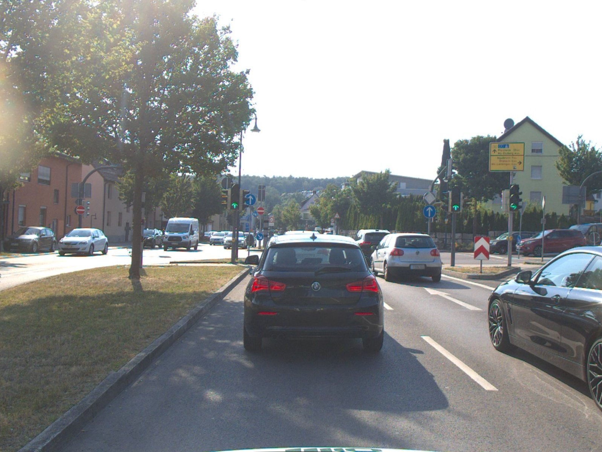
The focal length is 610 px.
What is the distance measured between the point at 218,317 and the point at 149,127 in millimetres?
5440

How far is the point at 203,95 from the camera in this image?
14689mm

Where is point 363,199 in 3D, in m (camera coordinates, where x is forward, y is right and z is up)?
(60.68, 6.24, 2.56)

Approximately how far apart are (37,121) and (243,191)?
21083 millimetres

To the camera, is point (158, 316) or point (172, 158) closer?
point (158, 316)

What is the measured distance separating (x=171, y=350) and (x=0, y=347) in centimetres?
192

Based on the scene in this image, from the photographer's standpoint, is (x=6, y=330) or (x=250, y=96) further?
(x=250, y=96)

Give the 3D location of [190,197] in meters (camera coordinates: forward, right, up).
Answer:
(75.79, -13.83, 3.43)

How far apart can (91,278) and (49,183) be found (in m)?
34.9

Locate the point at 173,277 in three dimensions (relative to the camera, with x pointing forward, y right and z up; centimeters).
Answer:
(1794, -377, -146)

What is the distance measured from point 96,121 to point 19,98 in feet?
29.8

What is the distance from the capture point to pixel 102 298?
12.2m

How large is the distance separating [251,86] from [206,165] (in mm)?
2382

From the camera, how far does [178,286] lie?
14.9 metres

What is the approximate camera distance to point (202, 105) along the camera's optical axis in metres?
15.6

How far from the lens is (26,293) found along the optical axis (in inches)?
505

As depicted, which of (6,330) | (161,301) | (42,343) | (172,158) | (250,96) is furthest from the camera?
(250,96)

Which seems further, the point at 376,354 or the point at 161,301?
the point at 161,301

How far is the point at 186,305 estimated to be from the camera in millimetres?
11070

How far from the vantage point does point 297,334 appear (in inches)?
268

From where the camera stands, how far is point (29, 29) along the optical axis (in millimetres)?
4743

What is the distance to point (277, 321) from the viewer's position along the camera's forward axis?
6.86 meters

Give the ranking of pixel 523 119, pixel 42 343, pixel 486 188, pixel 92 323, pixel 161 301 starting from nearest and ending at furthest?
pixel 42 343, pixel 92 323, pixel 161 301, pixel 486 188, pixel 523 119
